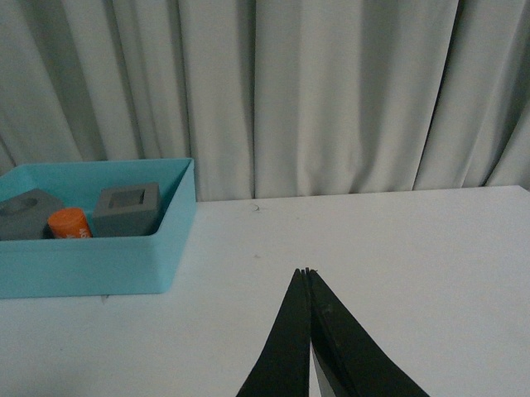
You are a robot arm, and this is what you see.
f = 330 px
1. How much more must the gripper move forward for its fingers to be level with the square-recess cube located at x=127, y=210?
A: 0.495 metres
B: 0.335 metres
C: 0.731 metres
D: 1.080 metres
B
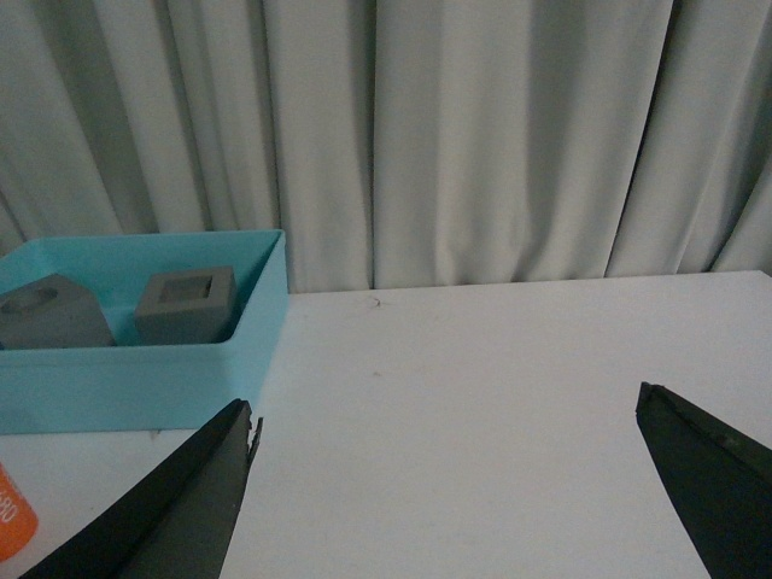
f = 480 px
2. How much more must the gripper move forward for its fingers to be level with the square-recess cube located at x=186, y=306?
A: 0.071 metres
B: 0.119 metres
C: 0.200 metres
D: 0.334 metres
D
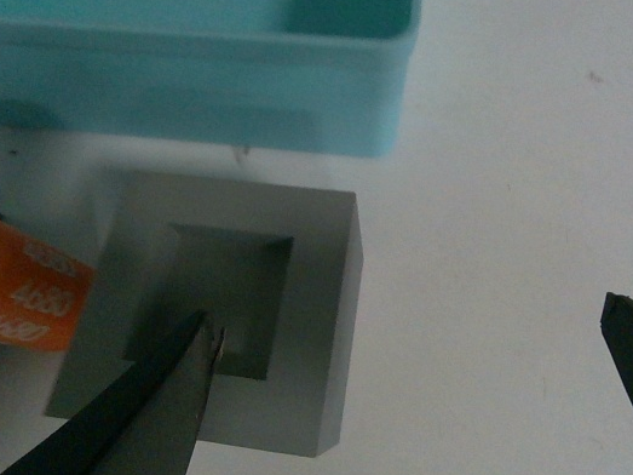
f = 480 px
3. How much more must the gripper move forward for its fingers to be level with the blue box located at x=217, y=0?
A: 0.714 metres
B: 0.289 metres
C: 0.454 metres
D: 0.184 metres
B
